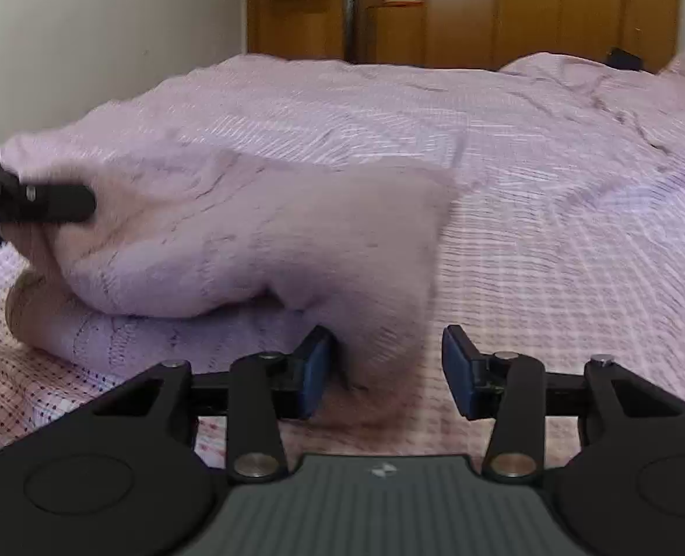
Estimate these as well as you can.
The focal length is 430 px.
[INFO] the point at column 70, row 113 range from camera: 1.91 meters.
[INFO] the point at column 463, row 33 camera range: 2.48 meters.
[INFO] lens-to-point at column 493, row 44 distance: 2.48 meters.
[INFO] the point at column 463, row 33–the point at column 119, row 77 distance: 2.23 meters.
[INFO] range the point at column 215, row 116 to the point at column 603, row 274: 0.61 meters.
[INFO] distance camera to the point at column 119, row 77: 2.20 meters.
